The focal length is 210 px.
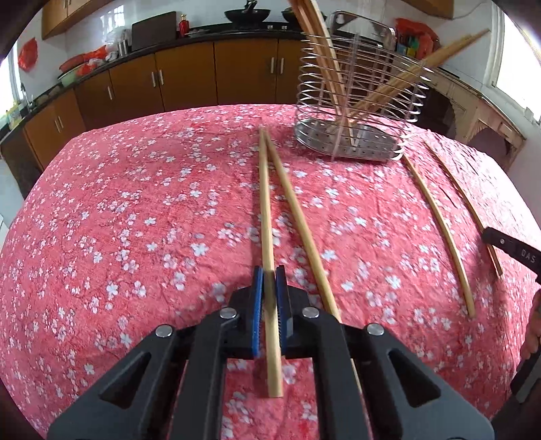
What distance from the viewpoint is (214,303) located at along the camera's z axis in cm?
11.7

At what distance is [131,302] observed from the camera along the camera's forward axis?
0.110m

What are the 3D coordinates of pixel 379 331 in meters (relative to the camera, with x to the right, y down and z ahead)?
(0.042, 0.043, 0.063)

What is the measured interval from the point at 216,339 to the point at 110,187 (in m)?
0.209

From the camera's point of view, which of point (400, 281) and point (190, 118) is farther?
point (190, 118)

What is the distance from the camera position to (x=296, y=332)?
7.2 cm

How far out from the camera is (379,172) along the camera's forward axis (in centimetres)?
20.8

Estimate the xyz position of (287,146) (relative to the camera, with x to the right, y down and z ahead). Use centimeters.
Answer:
(2.0, -8.4, 22.7)

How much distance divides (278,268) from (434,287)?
131 millimetres

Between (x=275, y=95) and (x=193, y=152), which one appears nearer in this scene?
(x=193, y=152)

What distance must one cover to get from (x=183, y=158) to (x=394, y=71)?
4.768ft

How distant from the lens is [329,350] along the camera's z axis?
0.056 m

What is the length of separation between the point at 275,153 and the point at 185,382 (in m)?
0.202

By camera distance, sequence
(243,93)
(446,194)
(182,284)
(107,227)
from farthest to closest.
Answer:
(243,93), (446,194), (107,227), (182,284)

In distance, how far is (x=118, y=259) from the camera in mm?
128

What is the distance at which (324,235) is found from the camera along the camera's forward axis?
5.98 inches

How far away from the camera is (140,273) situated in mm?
124

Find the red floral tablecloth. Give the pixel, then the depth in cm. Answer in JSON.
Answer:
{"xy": [135, 220], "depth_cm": 15.3}
